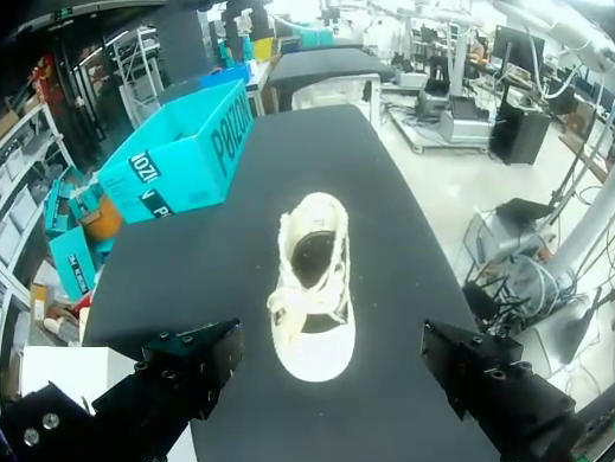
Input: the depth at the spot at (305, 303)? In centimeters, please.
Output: That's 24.0 cm.
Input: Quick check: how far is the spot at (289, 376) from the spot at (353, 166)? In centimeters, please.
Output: Roughly 41.2 cm.
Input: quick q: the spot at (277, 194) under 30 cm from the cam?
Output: no
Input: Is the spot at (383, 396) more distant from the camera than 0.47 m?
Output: no
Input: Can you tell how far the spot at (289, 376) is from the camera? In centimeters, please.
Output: Roughly 26.1 cm from the viewpoint.
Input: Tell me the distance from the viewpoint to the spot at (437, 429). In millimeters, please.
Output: 185 mm.
